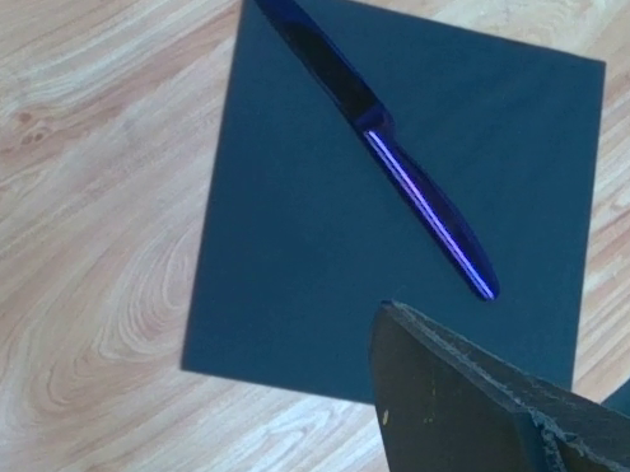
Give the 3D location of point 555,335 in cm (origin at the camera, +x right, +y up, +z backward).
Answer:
(11.8, -5.0, -45.4)

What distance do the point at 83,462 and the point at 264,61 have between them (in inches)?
8.39

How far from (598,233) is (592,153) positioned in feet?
0.139

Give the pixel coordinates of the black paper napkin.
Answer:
[416, 238]

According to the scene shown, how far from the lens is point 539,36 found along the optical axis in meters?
0.469

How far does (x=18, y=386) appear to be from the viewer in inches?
14.25

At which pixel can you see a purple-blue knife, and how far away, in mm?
[372,125], 430 mm

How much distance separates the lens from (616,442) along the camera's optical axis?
95 mm

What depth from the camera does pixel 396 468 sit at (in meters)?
0.139

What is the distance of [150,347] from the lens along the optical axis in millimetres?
384

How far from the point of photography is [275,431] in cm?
40.0

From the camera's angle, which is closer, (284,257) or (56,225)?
(56,225)

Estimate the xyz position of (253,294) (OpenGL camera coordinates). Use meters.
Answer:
(-0.031, -0.028, -0.403)

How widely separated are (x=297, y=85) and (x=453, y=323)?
5.60 inches

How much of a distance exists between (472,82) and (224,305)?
0.579ft

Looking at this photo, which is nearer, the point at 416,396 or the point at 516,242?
the point at 416,396

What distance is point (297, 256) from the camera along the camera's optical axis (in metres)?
0.412

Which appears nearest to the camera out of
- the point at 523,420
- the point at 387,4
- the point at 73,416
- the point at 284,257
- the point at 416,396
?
the point at 523,420

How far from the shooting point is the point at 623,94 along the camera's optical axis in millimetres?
482
